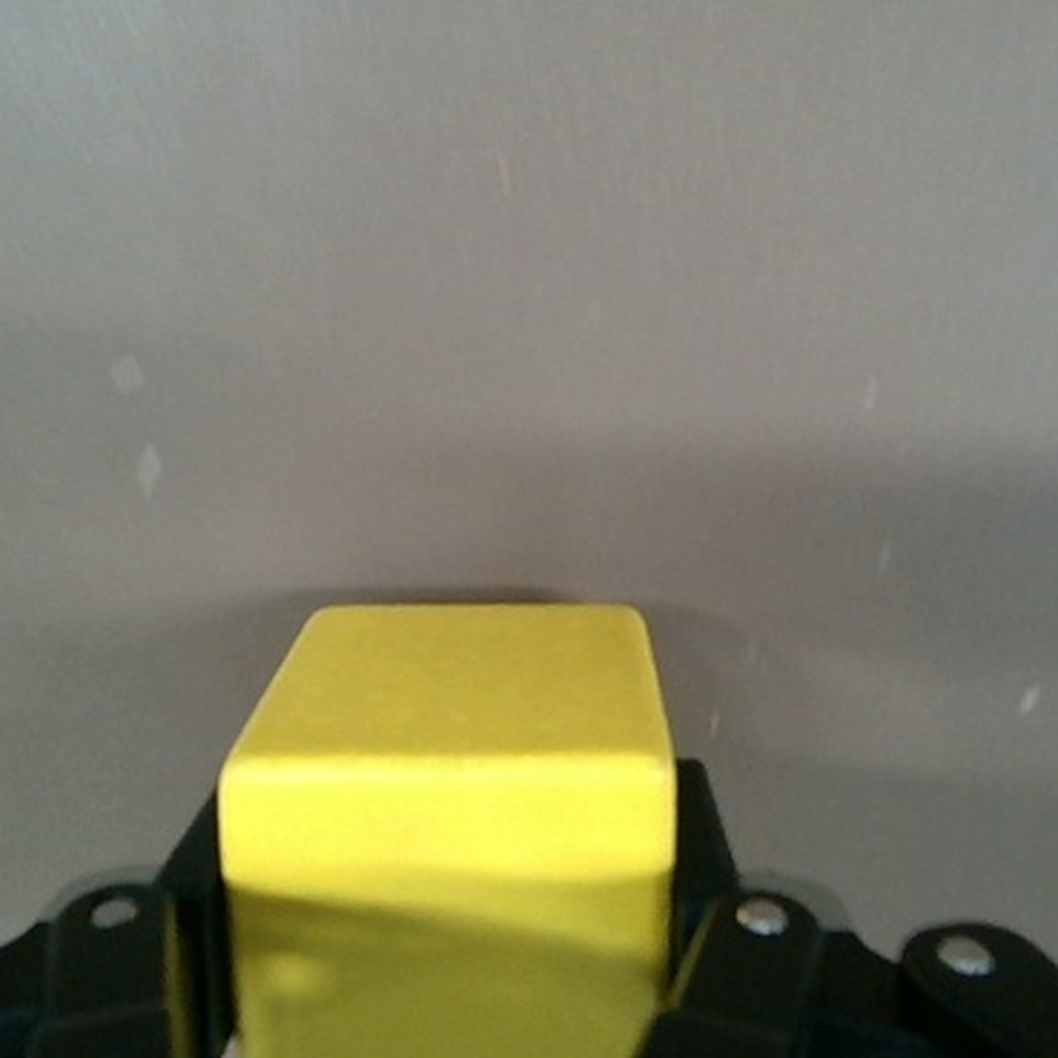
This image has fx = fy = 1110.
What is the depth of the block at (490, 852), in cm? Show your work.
Physical size ≈ 5.0 cm
Edges: (219, 852), (675, 852)
Size in pixels = 675 − 219 = 456 px
Depth = focal length × physical size ÷ size in pixels = 1110 × 5.0 ÷ 456 = 12.2 cm
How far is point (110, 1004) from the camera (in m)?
0.101
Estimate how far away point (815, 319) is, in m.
0.172
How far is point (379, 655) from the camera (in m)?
0.153
